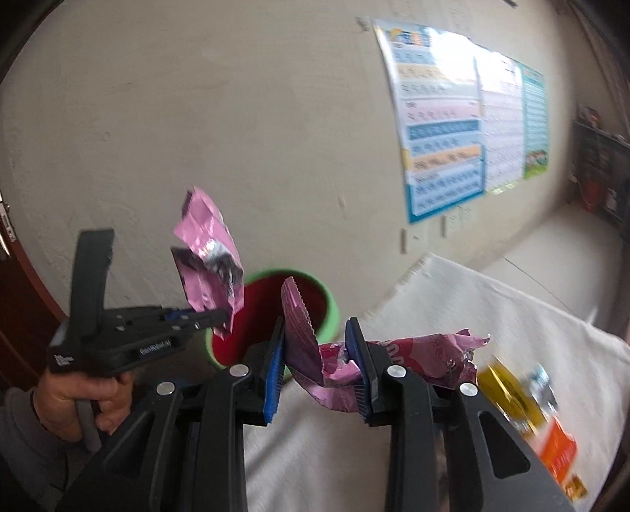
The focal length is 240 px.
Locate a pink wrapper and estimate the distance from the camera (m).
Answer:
[399, 355], 0.133 m

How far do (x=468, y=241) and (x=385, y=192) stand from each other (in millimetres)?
493

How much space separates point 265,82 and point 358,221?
1.300ft

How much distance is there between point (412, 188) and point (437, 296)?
355 mm

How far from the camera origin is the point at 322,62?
1.268ft

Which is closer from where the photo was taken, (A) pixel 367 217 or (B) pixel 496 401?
(B) pixel 496 401

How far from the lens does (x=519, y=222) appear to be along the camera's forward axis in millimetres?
939

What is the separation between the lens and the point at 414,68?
1.436ft

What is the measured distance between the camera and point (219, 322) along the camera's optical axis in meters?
0.22

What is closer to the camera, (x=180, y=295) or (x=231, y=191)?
(x=231, y=191)

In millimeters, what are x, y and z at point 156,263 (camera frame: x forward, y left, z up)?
(474, 364, -13)

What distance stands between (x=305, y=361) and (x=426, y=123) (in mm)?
658

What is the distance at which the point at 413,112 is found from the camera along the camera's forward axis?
0.50m

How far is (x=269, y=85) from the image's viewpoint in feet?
1.26

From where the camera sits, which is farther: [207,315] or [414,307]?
[414,307]

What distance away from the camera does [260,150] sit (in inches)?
17.57

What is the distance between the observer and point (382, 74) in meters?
0.43

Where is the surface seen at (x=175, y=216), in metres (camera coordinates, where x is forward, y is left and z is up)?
(0.447, 0.292, 0.086)
